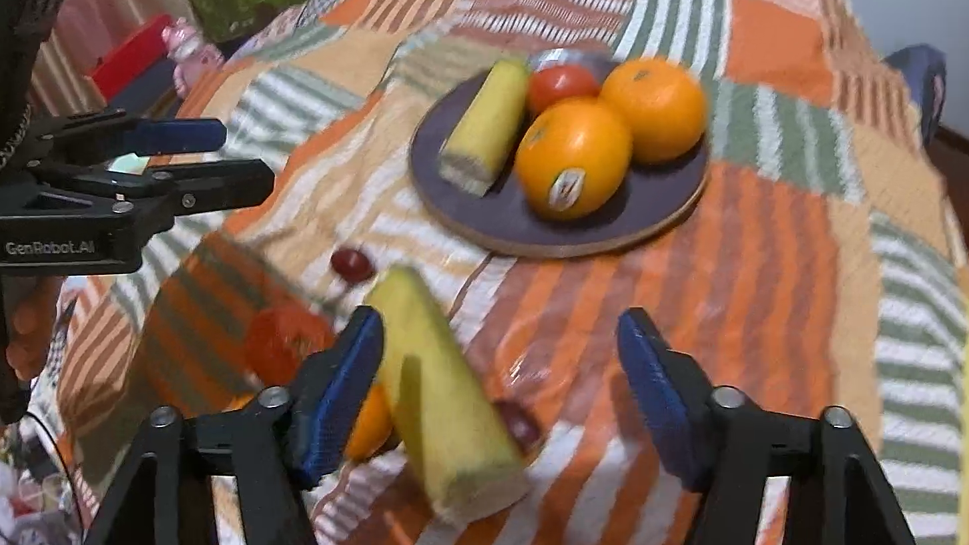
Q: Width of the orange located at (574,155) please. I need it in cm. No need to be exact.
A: I'd say 6 centimeters.
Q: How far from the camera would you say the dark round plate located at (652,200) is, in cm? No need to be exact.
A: The dark round plate located at (652,200) sits about 21 centimeters away.
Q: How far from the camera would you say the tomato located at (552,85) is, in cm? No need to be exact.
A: Looks like 25 centimeters.
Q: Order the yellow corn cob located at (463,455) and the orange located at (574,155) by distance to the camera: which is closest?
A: The closer one is the yellow corn cob.
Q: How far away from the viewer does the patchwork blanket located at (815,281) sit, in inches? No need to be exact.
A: 7 inches or so.
